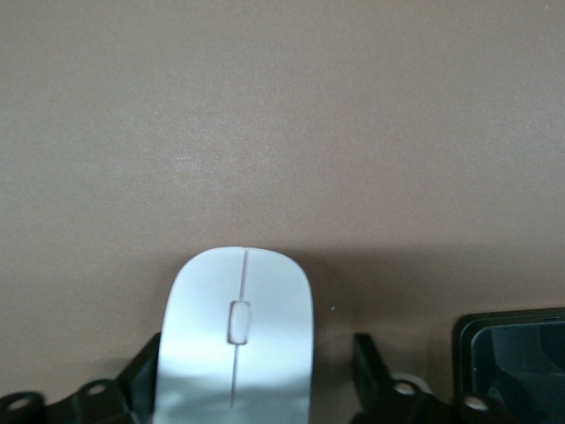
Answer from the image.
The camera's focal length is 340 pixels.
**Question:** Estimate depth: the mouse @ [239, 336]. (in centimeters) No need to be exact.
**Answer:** I'd estimate 13 centimeters.

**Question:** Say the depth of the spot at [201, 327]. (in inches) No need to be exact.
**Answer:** It's about 5 inches away.

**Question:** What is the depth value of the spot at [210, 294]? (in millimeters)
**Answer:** 132 millimeters, roughly.

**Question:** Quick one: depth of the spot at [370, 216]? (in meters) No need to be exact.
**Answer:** It's about 0.15 meters away.

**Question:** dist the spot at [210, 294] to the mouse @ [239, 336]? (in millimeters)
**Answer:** I get 19 millimeters.

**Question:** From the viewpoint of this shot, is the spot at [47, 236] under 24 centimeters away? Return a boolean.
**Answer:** True

